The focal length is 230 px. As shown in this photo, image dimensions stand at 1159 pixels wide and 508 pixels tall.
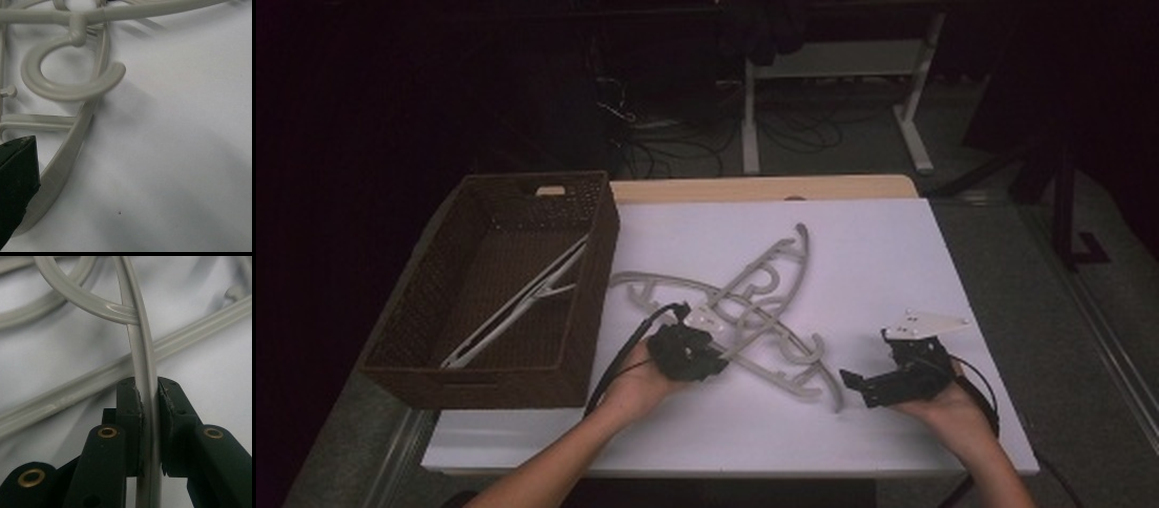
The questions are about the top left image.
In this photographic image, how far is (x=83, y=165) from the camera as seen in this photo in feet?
0.46

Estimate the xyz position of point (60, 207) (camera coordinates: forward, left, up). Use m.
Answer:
(0.126, 0.036, -0.045)

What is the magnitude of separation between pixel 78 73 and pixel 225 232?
0.14 metres

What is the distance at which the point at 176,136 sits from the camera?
0.15 metres

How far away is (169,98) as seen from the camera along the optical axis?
6.48 inches

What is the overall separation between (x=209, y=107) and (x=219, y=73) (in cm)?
3.5

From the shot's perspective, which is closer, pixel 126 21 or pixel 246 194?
pixel 246 194

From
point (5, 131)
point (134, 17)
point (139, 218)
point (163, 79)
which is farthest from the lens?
point (134, 17)

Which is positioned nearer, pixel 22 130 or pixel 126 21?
pixel 22 130

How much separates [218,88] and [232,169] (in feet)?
0.21

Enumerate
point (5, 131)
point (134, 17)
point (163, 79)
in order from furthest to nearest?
1. point (134, 17)
2. point (163, 79)
3. point (5, 131)

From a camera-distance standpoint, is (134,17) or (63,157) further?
(134,17)

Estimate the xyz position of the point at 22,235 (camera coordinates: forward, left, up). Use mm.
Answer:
(119, 54, -57)

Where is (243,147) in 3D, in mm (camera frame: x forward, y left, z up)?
(141, -73, -13)

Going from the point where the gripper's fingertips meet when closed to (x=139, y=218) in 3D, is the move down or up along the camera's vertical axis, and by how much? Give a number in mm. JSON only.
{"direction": "down", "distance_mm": 43}

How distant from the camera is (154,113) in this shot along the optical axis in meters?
0.16

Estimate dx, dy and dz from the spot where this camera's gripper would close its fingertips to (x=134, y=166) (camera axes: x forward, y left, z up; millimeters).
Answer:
(25, 4, -18)

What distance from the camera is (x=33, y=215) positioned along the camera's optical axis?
0.389ft

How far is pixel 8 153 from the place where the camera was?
2.66 inches

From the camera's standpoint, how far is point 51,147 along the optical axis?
14.6 cm

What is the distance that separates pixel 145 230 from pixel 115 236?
16 millimetres

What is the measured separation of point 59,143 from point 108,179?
0.134ft

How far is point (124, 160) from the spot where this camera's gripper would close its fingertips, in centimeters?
3.3

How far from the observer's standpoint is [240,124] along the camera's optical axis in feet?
0.49

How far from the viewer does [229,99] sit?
0.16 m

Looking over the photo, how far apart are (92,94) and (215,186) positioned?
0.10 m

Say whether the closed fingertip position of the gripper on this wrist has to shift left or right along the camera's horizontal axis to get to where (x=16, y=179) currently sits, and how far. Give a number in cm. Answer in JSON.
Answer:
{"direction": "left", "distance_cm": 4.1}
